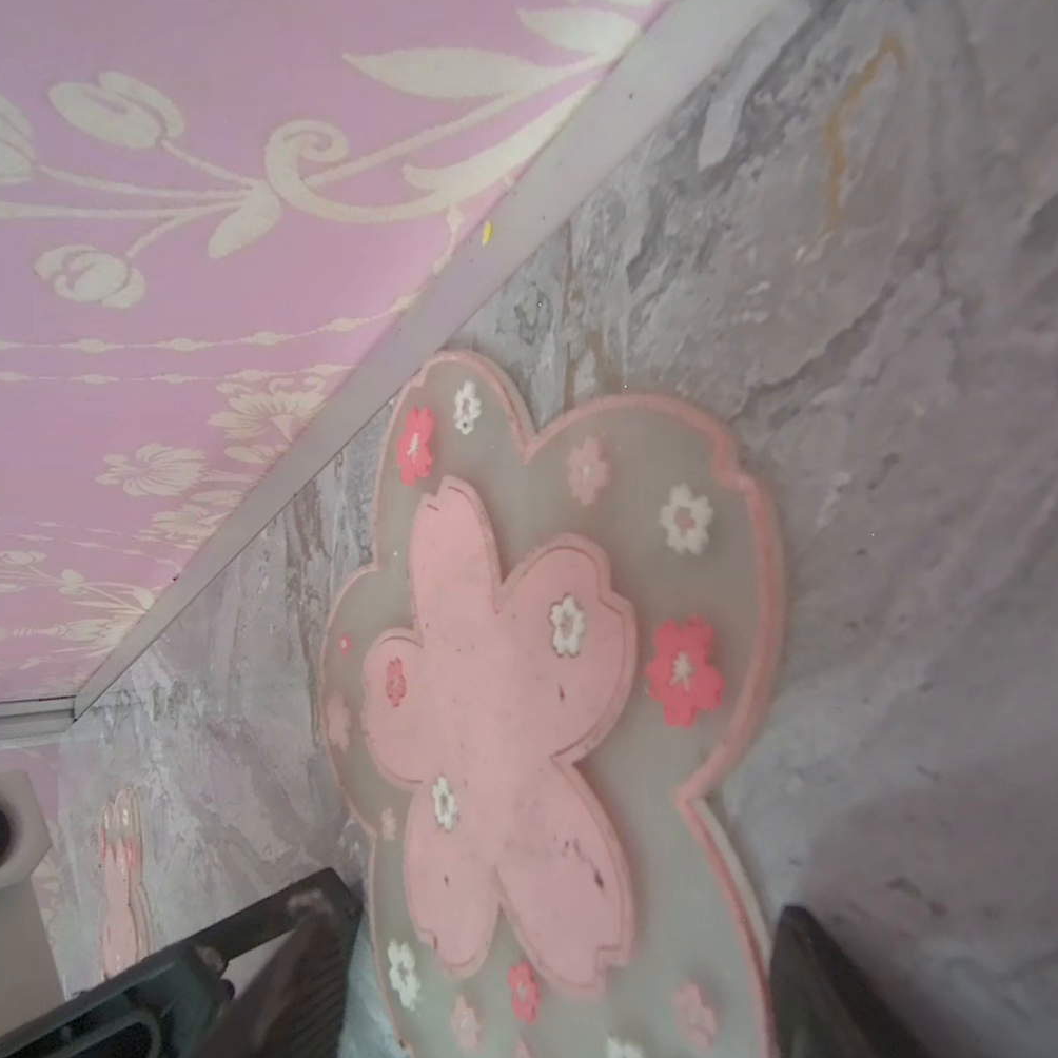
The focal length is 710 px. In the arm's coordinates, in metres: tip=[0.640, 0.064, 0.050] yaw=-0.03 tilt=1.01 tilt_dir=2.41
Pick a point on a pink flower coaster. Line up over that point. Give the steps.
Pink flower coaster: pixel (555, 633)
Spot straight below the gripper: (679, 900)
Offset right in the image ≈ -0.027 m
Offset up in the image ≈ 0.039 m
Image right, in the arm's axes = (cos(yaw), sin(yaw)) = (cos(-0.03), sin(-0.03)) = (1.000, -0.030)
Image up, in the arm's axes = (-sin(yaw), cos(yaw)) = (0.030, 1.000)
Move = offset right × image right + offset up × image up = -0.027 × (1.000, -0.030) + 0.039 × (0.030, 1.000) = (-0.026, 0.040) m
Target = tip + move = (0.640, 0.064) + (-0.026, 0.040) = (0.614, 0.104) m
Distance to move = √((-0.026)² + 0.040²) = 0.048 m
Lined up to begin with (within 0.02 m)? 0.048 ≥ 0.02, so no
